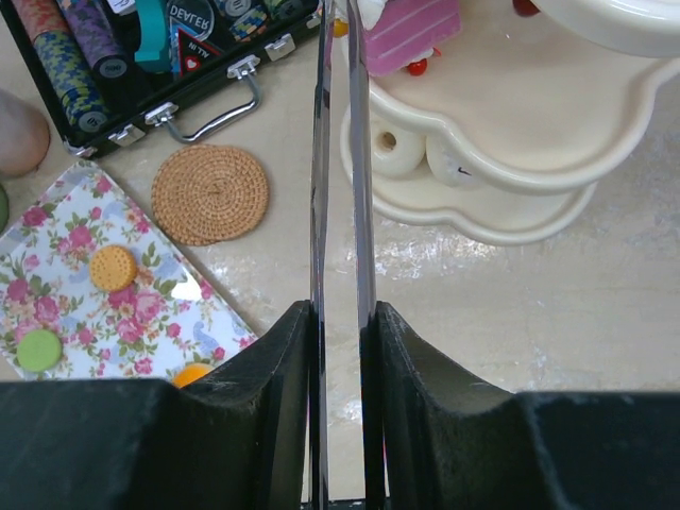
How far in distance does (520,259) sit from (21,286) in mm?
526

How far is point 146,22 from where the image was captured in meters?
0.420

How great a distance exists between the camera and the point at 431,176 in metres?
0.410

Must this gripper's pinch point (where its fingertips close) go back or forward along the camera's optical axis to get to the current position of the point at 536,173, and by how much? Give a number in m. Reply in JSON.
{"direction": "forward", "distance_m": 0.113}

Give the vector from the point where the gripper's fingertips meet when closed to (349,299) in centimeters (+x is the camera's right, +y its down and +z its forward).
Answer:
(0.2, 2.0, 27.2)

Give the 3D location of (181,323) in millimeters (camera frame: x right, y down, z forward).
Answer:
(-173, 64, 431)

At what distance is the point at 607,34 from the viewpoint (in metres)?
0.157

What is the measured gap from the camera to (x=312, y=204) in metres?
0.408

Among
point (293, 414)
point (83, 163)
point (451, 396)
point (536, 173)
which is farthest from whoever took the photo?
point (83, 163)

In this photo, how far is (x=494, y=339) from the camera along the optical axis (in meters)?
0.408

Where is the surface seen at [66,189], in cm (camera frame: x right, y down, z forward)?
(-30.4, -7.7, 44.5)

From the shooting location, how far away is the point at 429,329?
41.3cm

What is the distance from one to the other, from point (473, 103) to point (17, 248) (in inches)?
19.14

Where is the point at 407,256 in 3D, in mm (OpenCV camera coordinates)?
(59, -5, 418)

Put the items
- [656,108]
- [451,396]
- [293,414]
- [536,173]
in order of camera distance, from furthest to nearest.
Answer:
[656,108] > [536,173] > [293,414] > [451,396]

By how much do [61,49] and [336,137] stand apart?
11.36 inches

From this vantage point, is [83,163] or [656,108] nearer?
[656,108]

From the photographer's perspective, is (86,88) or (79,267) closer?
(86,88)

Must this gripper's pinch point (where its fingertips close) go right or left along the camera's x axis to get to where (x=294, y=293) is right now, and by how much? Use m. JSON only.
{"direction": "left", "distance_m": 0.053}

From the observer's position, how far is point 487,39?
0.921ft

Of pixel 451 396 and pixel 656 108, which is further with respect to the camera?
pixel 656 108

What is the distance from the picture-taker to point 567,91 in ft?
0.911

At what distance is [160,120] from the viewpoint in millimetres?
415

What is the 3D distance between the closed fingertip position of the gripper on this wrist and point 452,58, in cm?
21.8

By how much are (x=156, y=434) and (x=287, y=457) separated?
5.4 cm

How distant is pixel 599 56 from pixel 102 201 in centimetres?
47.1

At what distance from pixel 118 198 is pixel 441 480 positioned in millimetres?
476
